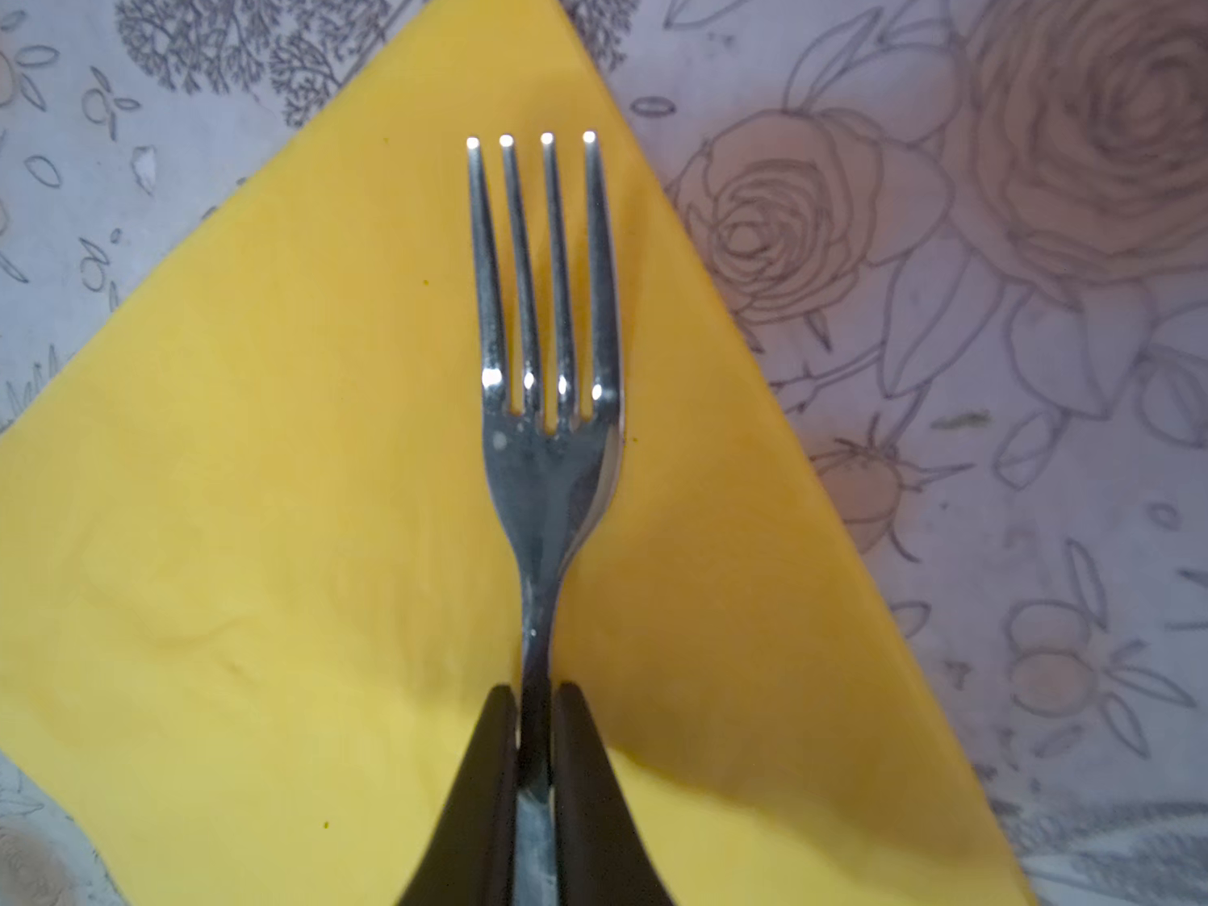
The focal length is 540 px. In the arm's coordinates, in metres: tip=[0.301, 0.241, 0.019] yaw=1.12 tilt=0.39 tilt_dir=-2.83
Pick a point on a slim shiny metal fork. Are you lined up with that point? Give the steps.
Slim shiny metal fork: at (545, 457)
Where the gripper would land: (530, 719)
Gap right in the picture ≈ 0.003 m
Gap up in the picture ≈ 0.045 m
Picture right, in the arm's axes = (cos(yaw), sin(yaw)) = (cos(1.12), sin(1.12)) = (0.436, 0.900)
Picture up, in the arm's axes = (-sin(yaw), cos(yaw)) = (-0.900, 0.436)
Move = gap right × picture right + gap up × picture up = 0.003 × (0.436, 0.900) + 0.045 × (-0.900, 0.436) = (-0.039, 0.022) m
Goal = tip + move = (0.301, 0.241) + (-0.039, 0.022) = (0.262, 0.263) m
Distance to move = √((-0.039)² + 0.022²) = 0.045 m
Lined up (within 0.02 m)? 0.045 ≥ 0.02, so no
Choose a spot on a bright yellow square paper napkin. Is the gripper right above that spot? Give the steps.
Bright yellow square paper napkin: at (273, 525)
Where the gripper would land: (530, 719)
Gap right in the picture ≈ -0.052 m
Gap up in the picture ≈ 0.027 m
Picture right, in the arm's axes = (cos(yaw), sin(yaw)) = (cos(1.12), sin(1.12)) = (0.436, 0.900)
Picture up, in the arm's axes = (-sin(yaw), cos(yaw)) = (-0.900, 0.436)
Move = gap right × picture right + gap up × picture up = -0.052 × (0.436, 0.900) + 0.027 × (-0.900, 0.436) = (-0.047, -0.035) m
Goal = tip + move = (0.301, 0.241) + (-0.047, -0.035) = (0.254, 0.206) m
Distance to move = √((-0.047)² + (-0.035)²) = 0.059 m
Lined up (within 0.02 m)? 0.059 ≥ 0.02, so no
